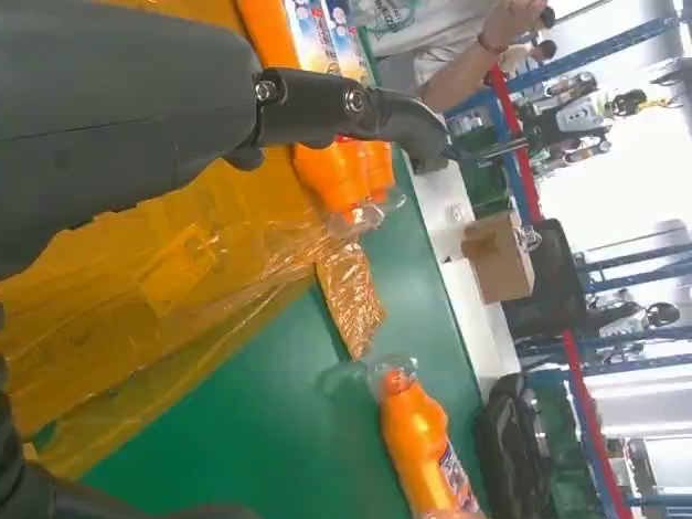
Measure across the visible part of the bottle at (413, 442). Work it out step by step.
True size ~ 6.9 cm
Edges: (389, 451), (447, 430)
Apparent size = sqrt((447 - 389)**2 + (451 - 430)**2) = 62 px
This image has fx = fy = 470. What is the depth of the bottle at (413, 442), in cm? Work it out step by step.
Depth = focal length * true size / apparent size = 470 * 6.9 / 62 = 52.3 cm
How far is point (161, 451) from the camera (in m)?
0.28
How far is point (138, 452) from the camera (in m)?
0.27
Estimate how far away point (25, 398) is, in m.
0.22
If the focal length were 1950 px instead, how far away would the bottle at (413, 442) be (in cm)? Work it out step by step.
Depth = focal length * true size / apparent size = 1950 * 6.9 / 62 = 217.0 cm
